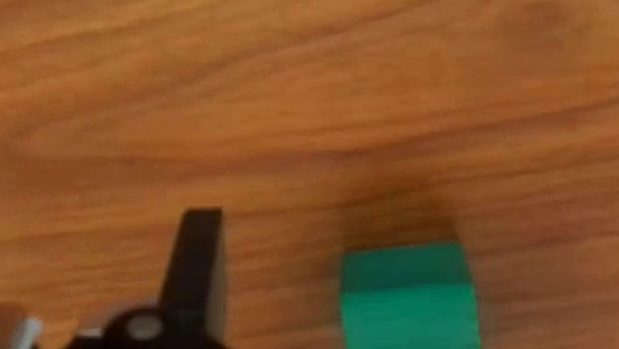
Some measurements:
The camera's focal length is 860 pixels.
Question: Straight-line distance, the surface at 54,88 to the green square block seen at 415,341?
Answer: approx 10.9 cm

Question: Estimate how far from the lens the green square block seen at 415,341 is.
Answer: It's 19.2 cm away.

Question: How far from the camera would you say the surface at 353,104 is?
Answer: It's roughly 21.0 cm from the lens.

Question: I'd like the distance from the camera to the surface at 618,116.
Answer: That's 20.4 cm.

